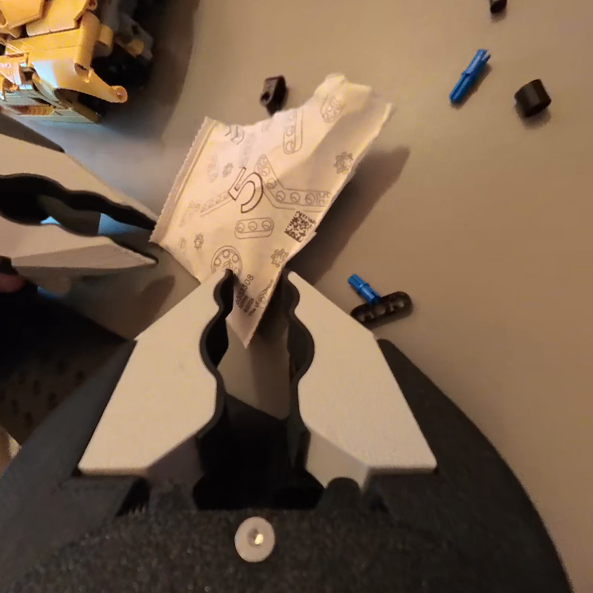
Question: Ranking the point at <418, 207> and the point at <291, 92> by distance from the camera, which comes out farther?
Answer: Probably the point at <291, 92>.

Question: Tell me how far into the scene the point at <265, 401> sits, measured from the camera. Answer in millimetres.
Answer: 156 millimetres from the camera.

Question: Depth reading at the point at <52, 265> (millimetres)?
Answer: I'd say 150 millimetres.

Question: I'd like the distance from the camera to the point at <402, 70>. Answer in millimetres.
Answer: It's roughly 141 millimetres from the lens.

